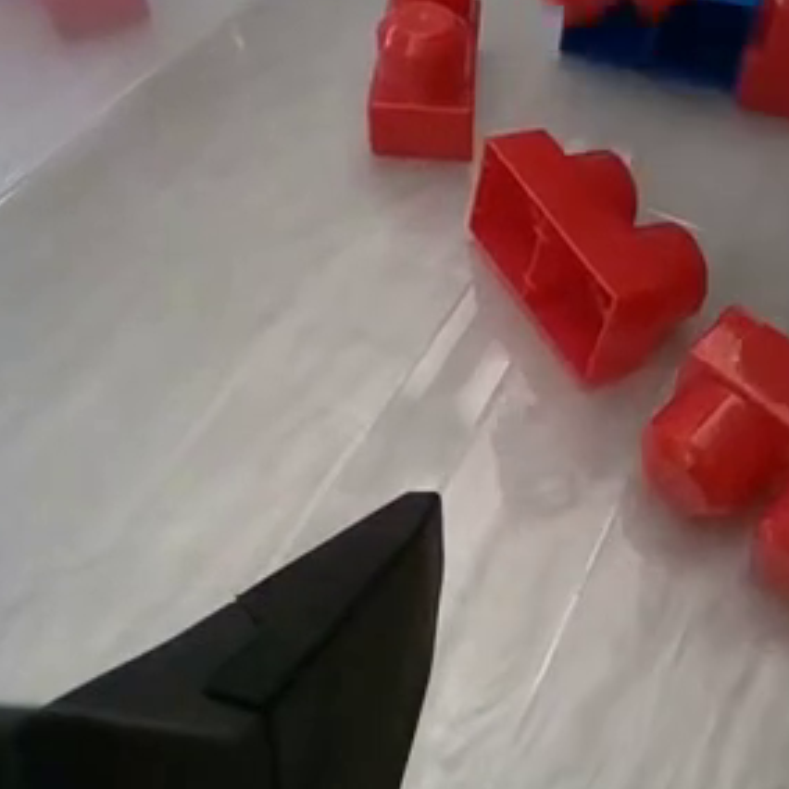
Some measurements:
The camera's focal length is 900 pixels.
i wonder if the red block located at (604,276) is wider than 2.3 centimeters Yes.
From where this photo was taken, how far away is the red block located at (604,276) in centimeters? Roughly 21 centimeters.
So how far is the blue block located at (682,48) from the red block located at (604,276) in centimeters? Roughly 14 centimeters.
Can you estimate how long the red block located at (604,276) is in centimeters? Roughly 7 centimeters.
